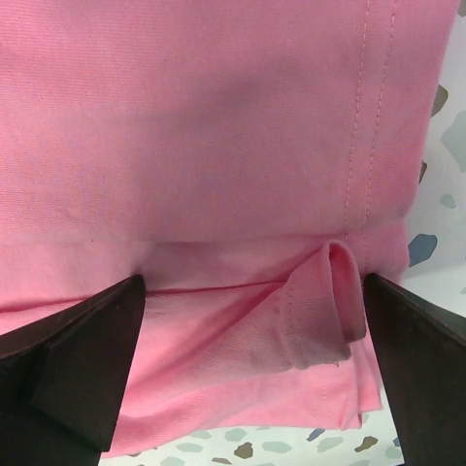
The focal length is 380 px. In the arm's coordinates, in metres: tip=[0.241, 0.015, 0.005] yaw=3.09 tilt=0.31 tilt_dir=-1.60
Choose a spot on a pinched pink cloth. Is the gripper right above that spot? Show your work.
Pinched pink cloth: at (219, 149)
Where the gripper would land: (252, 284)
Offset right in the image ≈ -0.010 m
Offset up in the image ≈ 0.056 m
Image right, in the arm's axes = (cos(yaw), sin(yaw)) = (cos(3.09), sin(3.09)) = (-0.999, 0.052)
Image up, in the arm's axes = (-sin(yaw), cos(yaw)) = (-0.052, -0.999)
Move = offset right × image right + offset up × image up = -0.010 × (-0.999, 0.052) + 0.056 × (-0.052, -0.999) = (0.007, -0.056) m
Target = tip + move = (0.241, 0.015) + (0.007, -0.056) = (0.248, -0.041) m
Length of the move = √(0.007² + (-0.056)²) = 0.056 m
Lined up (within 0.02 m)? 0.056 ≥ 0.02, so no
